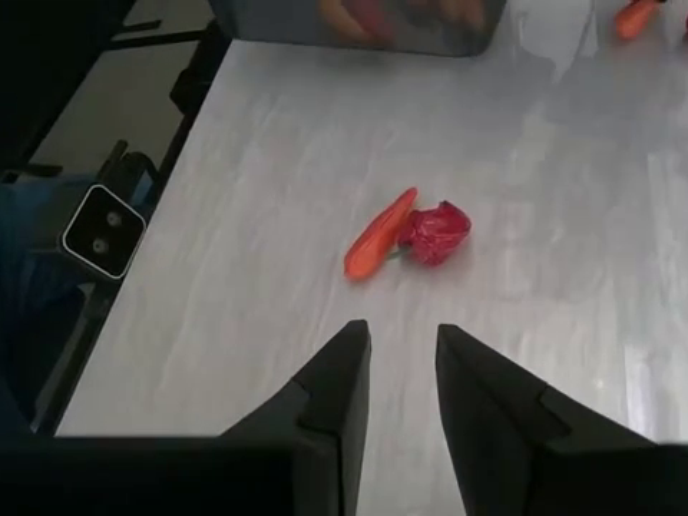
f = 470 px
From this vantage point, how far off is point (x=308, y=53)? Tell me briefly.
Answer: The z-distance from the camera to point (x=308, y=53) is 336 millimetres.
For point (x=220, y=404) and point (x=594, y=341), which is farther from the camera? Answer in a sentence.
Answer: Comparing point (x=220, y=404) with point (x=594, y=341), the object at greater depth is point (x=220, y=404).
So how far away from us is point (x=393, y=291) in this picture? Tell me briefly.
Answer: The image puts point (x=393, y=291) at a depth of 226 millimetres.
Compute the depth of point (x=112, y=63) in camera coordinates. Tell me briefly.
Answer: Point (x=112, y=63) sits 2108 millimetres from the camera.
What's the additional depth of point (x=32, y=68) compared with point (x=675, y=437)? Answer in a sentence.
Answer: The difference in camera distance, point (x=32, y=68) minus point (x=675, y=437), is 1782 millimetres.
